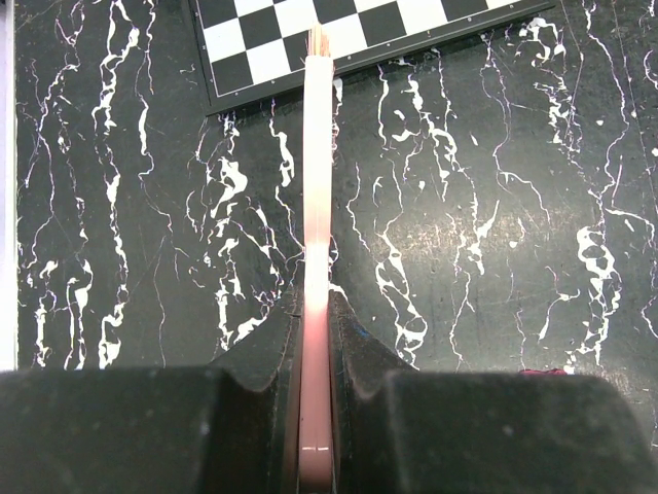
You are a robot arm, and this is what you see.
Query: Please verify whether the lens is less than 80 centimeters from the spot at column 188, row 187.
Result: yes
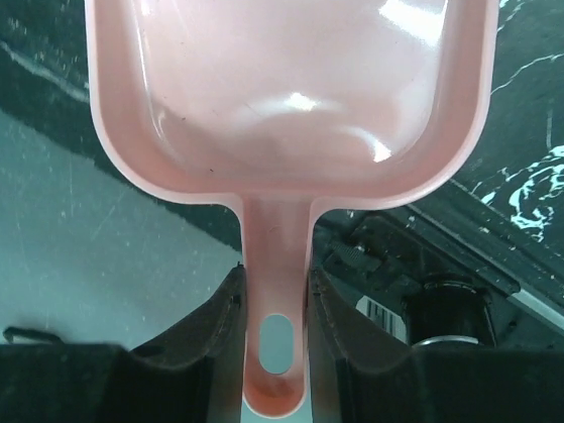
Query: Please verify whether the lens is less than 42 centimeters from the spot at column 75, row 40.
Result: yes
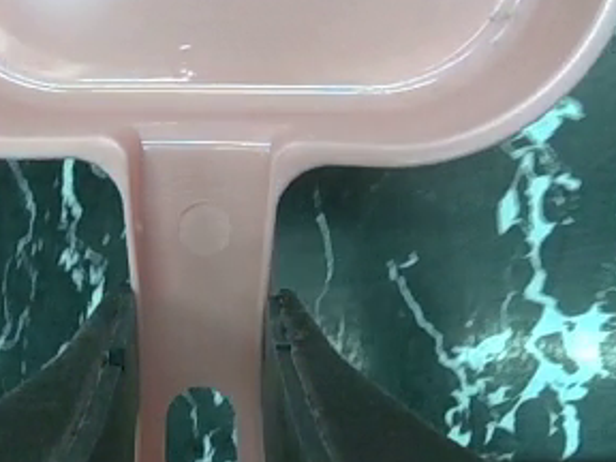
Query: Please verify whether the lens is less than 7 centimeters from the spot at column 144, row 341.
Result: no
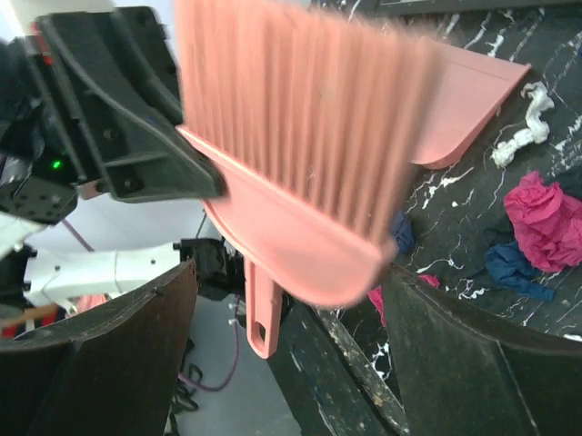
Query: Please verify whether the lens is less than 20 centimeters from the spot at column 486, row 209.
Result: no
